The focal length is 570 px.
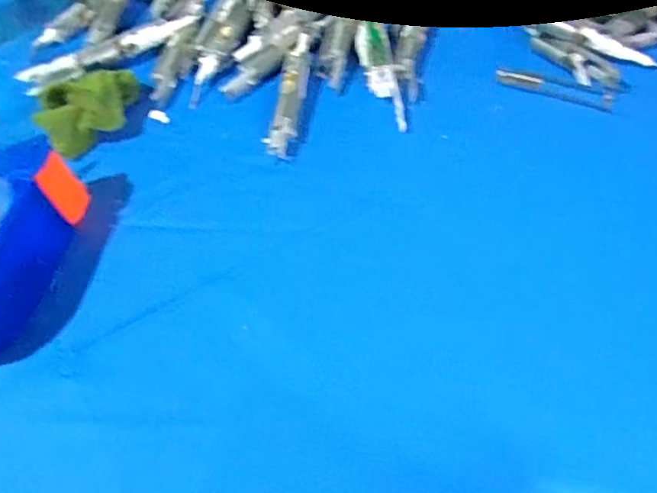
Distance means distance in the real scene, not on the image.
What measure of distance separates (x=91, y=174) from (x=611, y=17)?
1.416 feet

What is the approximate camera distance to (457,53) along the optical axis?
0.48 metres

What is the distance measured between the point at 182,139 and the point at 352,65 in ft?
0.51

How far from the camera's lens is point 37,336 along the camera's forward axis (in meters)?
0.38

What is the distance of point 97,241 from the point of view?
0.41 meters

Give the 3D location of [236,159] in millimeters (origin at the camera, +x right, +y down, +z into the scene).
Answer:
(-71, -67, 442)

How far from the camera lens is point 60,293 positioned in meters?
0.40

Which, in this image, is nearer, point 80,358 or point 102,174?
point 80,358

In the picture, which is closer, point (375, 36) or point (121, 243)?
point (121, 243)

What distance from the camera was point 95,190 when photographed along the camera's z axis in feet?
1.40

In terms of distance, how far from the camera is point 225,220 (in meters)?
0.42

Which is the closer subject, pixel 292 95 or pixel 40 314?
pixel 40 314

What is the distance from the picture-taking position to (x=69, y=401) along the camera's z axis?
1.135 ft

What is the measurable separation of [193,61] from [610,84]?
1.149 feet

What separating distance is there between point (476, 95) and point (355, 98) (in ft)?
0.33

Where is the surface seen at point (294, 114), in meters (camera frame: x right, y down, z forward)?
(-0.027, -0.104, 0.451)

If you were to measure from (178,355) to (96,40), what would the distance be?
12.06 inches

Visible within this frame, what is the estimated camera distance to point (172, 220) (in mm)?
414

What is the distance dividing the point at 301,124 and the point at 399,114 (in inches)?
3.06

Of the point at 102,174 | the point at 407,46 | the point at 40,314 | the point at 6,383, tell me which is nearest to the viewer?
the point at 6,383

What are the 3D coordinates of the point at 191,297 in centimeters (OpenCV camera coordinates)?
(-9.2, 3.4, 38.4)

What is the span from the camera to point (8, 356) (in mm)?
367

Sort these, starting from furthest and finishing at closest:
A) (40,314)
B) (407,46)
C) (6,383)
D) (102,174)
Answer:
(407,46) → (102,174) → (40,314) → (6,383)
